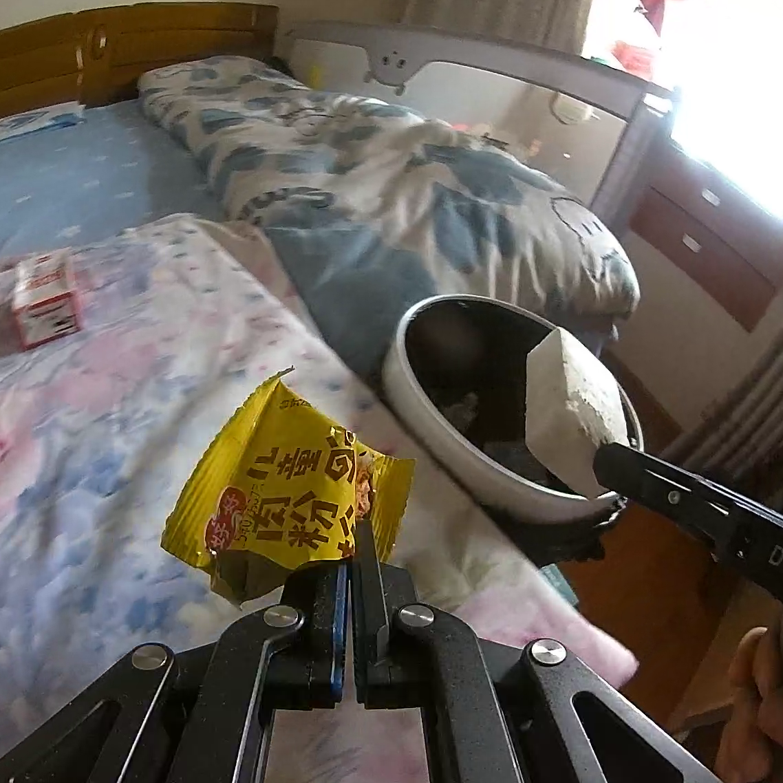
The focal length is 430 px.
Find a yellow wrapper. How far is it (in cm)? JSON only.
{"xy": [281, 488], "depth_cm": 9.8}
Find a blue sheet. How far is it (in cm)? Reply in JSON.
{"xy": [109, 174], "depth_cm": 68.3}
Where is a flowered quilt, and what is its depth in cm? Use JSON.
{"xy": [82, 437], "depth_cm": 19.6}
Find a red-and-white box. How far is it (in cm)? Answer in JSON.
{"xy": [44, 301], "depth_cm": 21.8}
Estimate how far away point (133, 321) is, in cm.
26.2
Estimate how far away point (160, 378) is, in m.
0.23
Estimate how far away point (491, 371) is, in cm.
36.6
